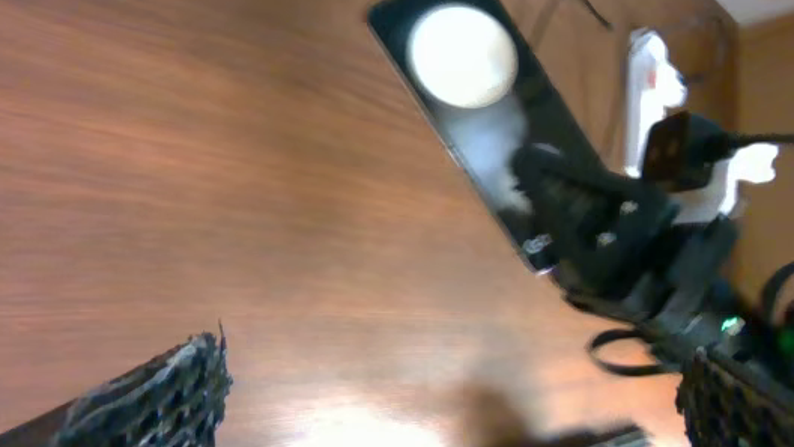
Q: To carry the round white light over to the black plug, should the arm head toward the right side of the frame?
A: yes
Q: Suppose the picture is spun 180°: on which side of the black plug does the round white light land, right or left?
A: right
